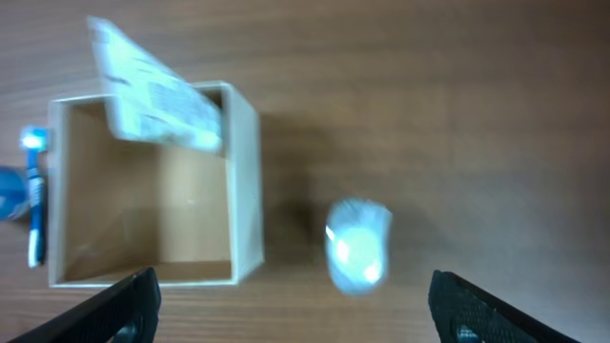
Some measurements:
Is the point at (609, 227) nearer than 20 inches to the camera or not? yes
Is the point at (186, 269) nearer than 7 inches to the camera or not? no
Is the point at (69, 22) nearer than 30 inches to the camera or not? yes
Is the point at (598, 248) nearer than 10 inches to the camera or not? no
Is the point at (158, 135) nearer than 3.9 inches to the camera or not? no
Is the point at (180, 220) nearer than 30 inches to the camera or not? yes
